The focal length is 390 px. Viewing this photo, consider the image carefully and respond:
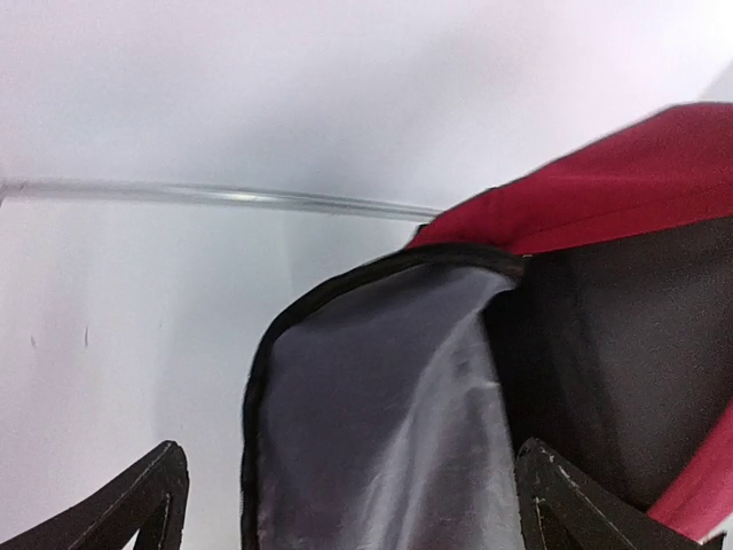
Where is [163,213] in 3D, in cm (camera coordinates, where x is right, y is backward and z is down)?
(-25.0, -45.9, -7.0)

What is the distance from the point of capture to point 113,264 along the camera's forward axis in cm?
39.4

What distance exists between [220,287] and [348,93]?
28.6 centimetres

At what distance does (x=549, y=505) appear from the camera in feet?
0.245

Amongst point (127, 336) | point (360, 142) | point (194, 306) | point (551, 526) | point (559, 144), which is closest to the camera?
point (551, 526)

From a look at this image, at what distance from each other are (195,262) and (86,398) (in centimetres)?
20.4

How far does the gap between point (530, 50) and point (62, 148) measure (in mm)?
644

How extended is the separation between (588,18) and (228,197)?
579 millimetres

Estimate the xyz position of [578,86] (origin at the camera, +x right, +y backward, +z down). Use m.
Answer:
(0.358, -0.512, -0.292)

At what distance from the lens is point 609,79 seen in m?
0.504

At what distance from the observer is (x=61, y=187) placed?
16.74 inches

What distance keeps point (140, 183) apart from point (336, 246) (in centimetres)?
29.5

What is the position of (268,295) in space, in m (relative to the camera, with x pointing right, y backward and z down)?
(-0.105, -0.457, 0.032)

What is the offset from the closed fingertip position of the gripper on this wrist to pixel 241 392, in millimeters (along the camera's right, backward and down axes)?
(-120, -285, 77)

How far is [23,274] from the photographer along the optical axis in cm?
33.5

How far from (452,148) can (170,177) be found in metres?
0.427

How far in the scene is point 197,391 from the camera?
14.16 inches

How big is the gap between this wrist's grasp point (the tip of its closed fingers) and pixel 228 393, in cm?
31.7

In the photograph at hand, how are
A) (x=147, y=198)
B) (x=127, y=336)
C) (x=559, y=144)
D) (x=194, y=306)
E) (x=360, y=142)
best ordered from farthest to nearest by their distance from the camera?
(x=559, y=144) → (x=360, y=142) → (x=147, y=198) → (x=194, y=306) → (x=127, y=336)

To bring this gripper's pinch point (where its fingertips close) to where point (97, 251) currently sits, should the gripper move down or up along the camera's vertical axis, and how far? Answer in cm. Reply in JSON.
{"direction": "up", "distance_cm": 7.1}

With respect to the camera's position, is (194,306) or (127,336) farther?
(194,306)

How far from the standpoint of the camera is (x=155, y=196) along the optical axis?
475mm

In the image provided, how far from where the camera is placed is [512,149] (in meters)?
0.613

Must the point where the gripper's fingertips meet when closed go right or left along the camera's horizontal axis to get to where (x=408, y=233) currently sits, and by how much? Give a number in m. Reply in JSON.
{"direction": "right", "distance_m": 0.082}

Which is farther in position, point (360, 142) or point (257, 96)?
point (360, 142)

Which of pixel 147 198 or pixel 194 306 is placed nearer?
pixel 194 306

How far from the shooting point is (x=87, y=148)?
0.408 meters
